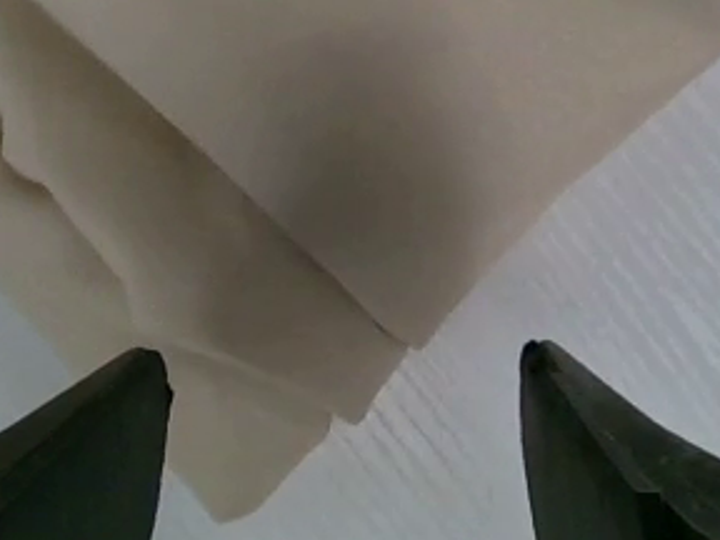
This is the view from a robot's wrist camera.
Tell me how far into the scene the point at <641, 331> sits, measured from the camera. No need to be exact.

I'd estimate 20 centimeters.

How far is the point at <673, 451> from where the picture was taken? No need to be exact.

Looks like 10 centimeters.

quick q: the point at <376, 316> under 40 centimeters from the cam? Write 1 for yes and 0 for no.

1

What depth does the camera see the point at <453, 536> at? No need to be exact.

I'd estimate 22 centimeters.

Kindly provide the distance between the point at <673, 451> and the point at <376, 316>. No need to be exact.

Around 11 centimeters, point to point.

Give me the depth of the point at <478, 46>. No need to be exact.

The camera is 19 centimeters from the point at <478, 46>.

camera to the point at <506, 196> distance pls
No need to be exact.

20 centimeters.

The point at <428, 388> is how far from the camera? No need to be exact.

The point at <428, 388> sits about 21 centimeters away.

